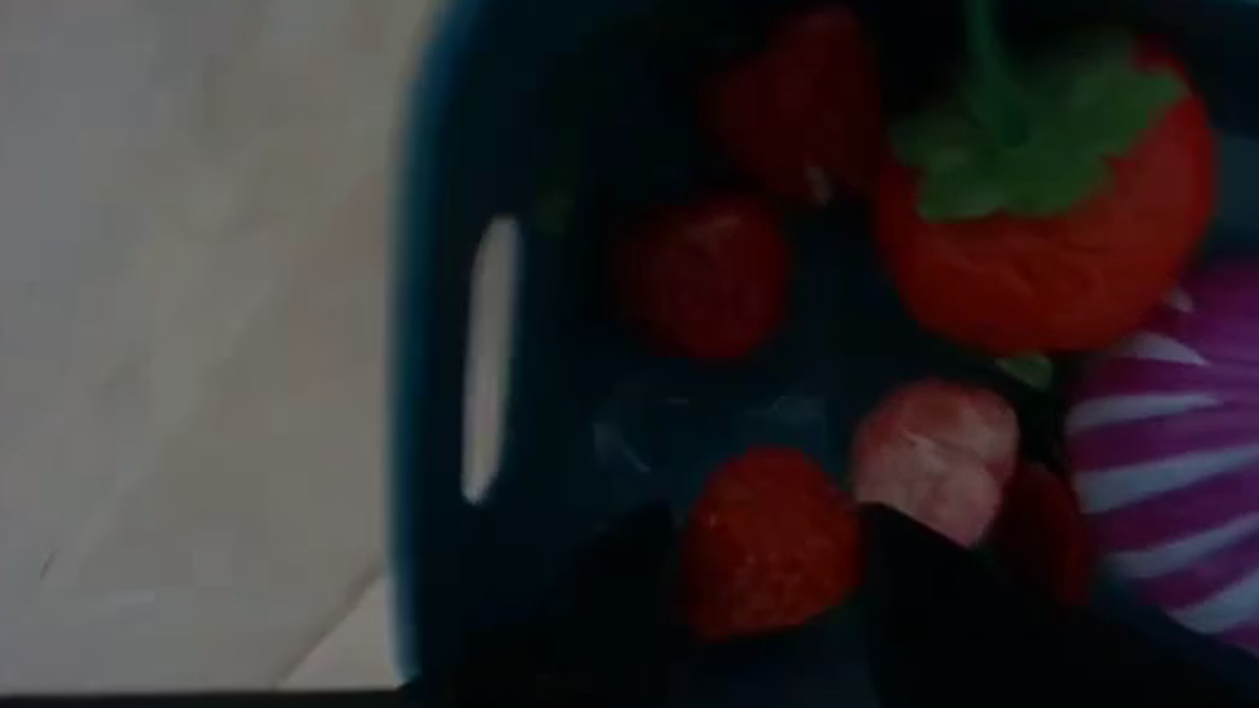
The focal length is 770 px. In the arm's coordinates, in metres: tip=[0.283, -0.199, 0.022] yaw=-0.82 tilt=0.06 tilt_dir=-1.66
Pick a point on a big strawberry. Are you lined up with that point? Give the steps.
Big strawberry: pixel (1036, 179)
Spot straight below the gripper: (765, 546)
Gap right in the picture ≈ 0.026 m
Gap up in the picture ≈ 0.051 m
Picture right, in the arm's axes = (cos(yaw), sin(yaw)) = (cos(-0.82), sin(-0.82)) = (0.682, -0.731)
Picture up, in the arm's axes = (-sin(yaw), cos(yaw)) = (0.731, 0.682)
Move = gap right × picture right + gap up × picture up = 0.026 × (0.682, -0.731) + 0.051 × (0.731, 0.682) = (0.055, 0.016) m
Goal = tip + move = (0.283, -0.199) + (0.055, 0.016) = (0.338, -0.183) m
Distance to move = √(0.055² + 0.016²) = 0.057 m
Lined up (within 0.02 m)? 0.057 ≥ 0.02, so no
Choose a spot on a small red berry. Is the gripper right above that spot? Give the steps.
Small red berry: pixel (766, 537)
Spot straight below the gripper: (765, 546)
Gap right in the picture ≈ -0.001 m
Gap up in the picture ≈ 0.008 m
Picture right, in the arm's axes = (cos(yaw), sin(yaw)) = (cos(-0.82), sin(-0.82)) = (0.682, -0.731)
Picture up, in the arm's axes = (-sin(yaw), cos(yaw)) = (0.731, 0.682)
Move = gap right × picture right + gap up × picture up = -0.001 × (0.682, -0.731) + 0.008 × (0.731, 0.682) = (0.005, 0.006) m
Goal = tip + move = (0.283, -0.199) + (0.005, 0.006) = (0.288, -0.193) m
Distance to move = √(0.005² + 0.006²) = 0.008 m
Lined up (within 0.02 m)? 0.008 < 0.02, so yes
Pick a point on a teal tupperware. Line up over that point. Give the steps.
Teal tupperware: pixel (463, 334)
Spot straight below the gripper: (765, 546)
Gap right in the picture ≈ -0.033 m
Gap up in the picture ≈ 0.038 m
Picture right, in the arm's axes = (cos(yaw), sin(yaw)) = (cos(-0.82), sin(-0.82)) = (0.682, -0.731)
Picture up, in the arm's axes = (-sin(yaw), cos(yaw)) = (0.731, 0.682)
Move = gap right × picture right + gap up × picture up = -0.033 × (0.682, -0.731) + 0.038 × (0.731, 0.682) = (0.005, 0.050) m
Goal = tip + move = (0.283, -0.199) + (0.005, 0.050) = (0.288, -0.149) m
Distance to move = √(0.005² + 0.050²) = 0.050 m
Lined up to begin with (within 0.02 m)? 0.050 ≥ 0.02, so no
